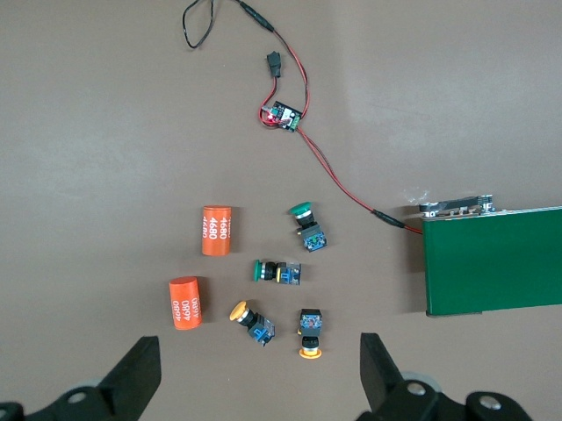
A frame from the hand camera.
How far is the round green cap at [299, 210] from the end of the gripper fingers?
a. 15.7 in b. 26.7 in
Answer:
a
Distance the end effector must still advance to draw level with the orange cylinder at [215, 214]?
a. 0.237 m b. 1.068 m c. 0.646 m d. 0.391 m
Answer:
d
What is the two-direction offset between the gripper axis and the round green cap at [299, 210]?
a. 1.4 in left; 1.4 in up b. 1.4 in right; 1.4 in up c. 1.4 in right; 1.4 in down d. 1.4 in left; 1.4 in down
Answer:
b
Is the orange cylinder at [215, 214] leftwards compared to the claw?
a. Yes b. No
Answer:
a
